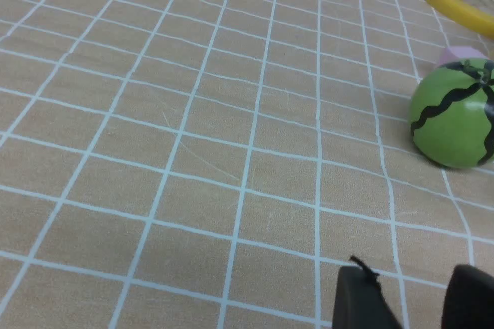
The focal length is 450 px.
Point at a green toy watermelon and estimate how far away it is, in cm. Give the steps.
Pixel: (470, 108)
Endpoints: (456, 61), (480, 164)
Size in pixels = sqrt((480 - 456)**2 + (164 - 61)**2) = 106 px
Physical size ~ 7.1 cm
Depth = focal length * physical size / size in pixels = 450 * 7.1 / 106 = 30.1 cm
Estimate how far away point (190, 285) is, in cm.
22.4
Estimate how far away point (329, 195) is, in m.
0.289
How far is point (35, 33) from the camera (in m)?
0.341
